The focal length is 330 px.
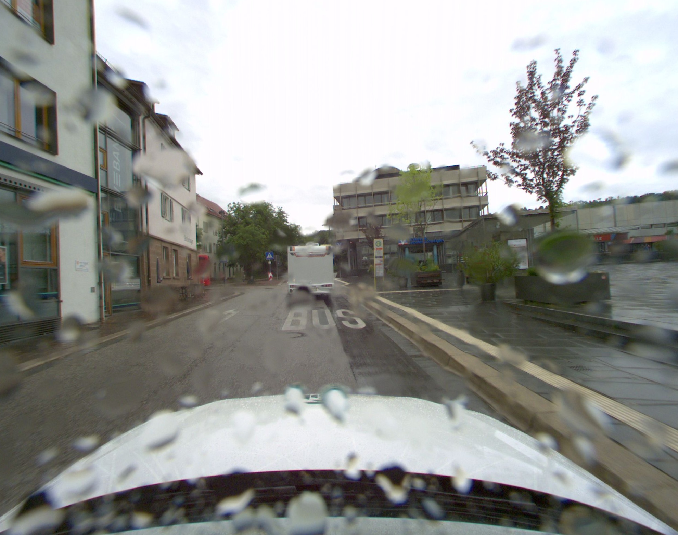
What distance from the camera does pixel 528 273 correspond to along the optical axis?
9696 mm

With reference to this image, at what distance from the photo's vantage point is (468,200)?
4906 centimetres

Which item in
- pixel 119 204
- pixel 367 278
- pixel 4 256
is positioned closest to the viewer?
pixel 4 256

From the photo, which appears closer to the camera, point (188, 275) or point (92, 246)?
point (92, 246)

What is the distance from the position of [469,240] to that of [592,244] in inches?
2354

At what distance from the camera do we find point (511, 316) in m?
8.43

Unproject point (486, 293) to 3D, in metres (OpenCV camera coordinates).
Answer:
(4.47, 0.79, 10.55)

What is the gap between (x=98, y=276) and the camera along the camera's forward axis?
996 cm

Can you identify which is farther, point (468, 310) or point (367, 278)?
point (367, 278)

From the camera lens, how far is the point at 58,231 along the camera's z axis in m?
8.54

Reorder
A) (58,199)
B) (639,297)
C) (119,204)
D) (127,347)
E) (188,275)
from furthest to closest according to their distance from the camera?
(188,275) → (119,204) → (639,297) → (58,199) → (127,347)

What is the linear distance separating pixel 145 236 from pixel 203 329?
777cm

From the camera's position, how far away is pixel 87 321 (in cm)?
951

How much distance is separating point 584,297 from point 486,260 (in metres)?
2.48

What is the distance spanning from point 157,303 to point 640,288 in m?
18.3

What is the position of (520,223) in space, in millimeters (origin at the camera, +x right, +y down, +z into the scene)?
(6895, -1674, 13393)

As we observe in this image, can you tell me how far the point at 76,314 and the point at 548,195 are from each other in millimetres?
13770

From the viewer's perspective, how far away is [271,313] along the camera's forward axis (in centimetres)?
1170

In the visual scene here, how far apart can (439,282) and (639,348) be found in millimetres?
14559

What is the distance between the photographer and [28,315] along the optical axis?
302 inches

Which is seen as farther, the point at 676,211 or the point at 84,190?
the point at 676,211

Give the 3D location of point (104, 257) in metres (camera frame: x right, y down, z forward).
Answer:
(-8.25, -0.34, 11.04)

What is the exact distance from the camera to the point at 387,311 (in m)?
10.2
